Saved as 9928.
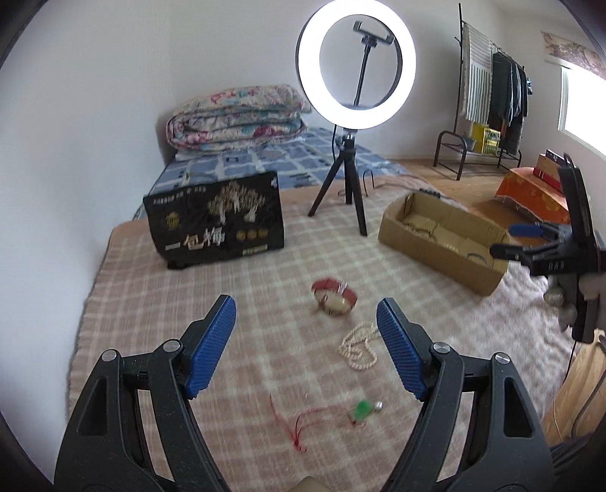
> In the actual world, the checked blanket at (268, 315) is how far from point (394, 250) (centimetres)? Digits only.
26.7
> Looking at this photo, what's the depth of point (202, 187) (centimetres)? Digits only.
34.5
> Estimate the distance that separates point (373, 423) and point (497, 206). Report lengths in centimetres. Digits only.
185.2
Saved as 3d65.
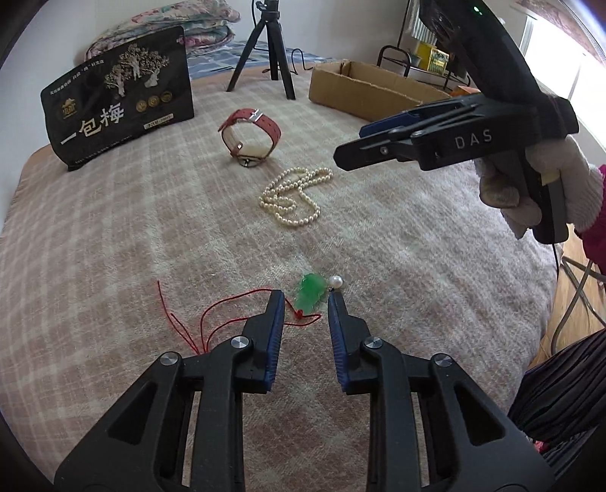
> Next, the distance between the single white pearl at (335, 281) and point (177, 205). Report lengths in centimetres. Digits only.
14.9
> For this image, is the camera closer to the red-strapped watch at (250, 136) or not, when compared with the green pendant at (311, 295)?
nope
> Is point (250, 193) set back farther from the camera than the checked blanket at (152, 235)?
yep
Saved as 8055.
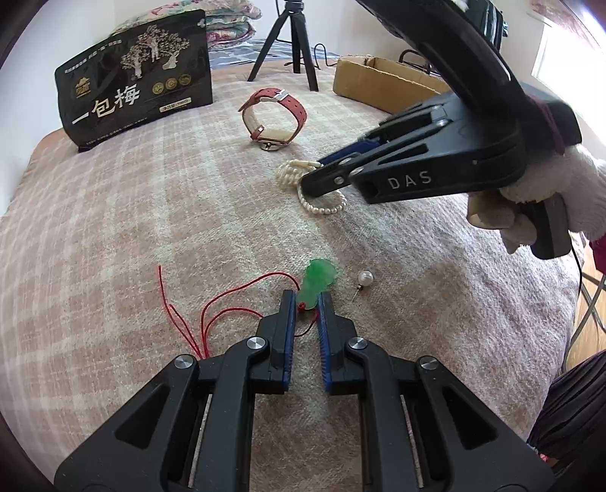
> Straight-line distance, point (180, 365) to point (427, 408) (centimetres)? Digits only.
8.0
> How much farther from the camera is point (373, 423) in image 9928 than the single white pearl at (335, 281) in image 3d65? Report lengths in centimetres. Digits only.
3.6
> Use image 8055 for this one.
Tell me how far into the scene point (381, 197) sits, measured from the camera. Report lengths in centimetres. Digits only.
9.9
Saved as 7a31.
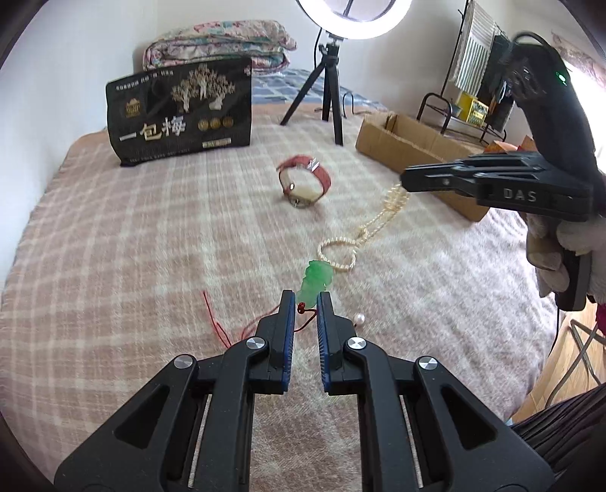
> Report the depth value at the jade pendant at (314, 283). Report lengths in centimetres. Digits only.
13.0
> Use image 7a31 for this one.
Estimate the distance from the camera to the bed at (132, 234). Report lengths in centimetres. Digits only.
20.5
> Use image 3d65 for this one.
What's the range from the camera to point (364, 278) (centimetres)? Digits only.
16.3
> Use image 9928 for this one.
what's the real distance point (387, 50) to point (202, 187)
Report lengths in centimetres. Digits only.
198.1
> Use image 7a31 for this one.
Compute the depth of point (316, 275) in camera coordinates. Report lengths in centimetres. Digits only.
13.2
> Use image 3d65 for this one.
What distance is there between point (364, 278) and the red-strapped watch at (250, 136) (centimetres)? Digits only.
20.8
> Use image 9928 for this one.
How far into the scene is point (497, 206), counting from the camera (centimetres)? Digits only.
131.5
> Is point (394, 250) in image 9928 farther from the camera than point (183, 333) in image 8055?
yep
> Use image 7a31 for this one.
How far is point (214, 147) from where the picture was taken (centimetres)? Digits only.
33.7
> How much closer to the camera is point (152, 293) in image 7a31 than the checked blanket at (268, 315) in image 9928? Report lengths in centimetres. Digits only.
15.0
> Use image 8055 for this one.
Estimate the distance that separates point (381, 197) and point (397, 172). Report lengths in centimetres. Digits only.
1.5
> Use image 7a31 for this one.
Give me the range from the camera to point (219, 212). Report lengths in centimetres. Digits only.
24.6
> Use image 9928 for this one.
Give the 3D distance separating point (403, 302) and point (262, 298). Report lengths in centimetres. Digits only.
21.8
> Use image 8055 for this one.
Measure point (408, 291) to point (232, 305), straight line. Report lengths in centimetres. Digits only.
10.4
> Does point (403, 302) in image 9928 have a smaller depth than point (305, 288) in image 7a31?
nope
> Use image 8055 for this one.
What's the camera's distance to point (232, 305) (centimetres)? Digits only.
11.9
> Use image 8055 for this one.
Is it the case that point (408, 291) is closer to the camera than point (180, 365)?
nope
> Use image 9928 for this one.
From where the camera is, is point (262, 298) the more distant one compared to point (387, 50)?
nope
